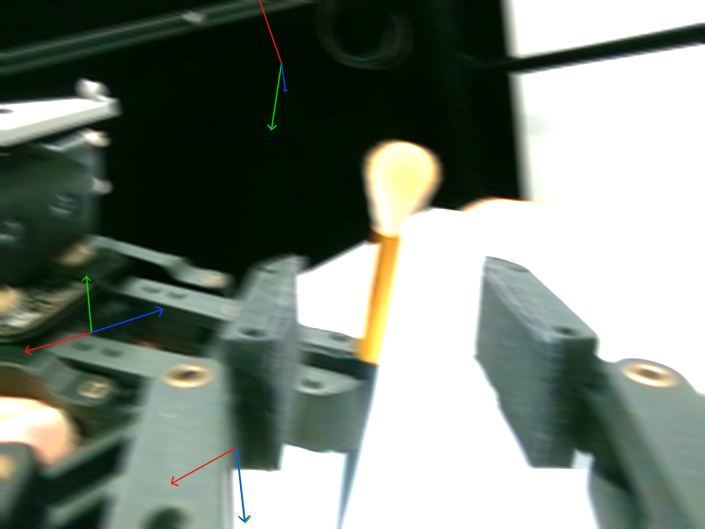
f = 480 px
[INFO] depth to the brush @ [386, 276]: 10.1 centimeters
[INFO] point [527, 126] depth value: 170.4 centimeters
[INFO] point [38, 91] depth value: 105.8 centimeters
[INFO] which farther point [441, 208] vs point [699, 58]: Point [441, 208]
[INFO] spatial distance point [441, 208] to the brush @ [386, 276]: 168.1 centimeters
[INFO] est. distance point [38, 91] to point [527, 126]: 147.9 centimeters
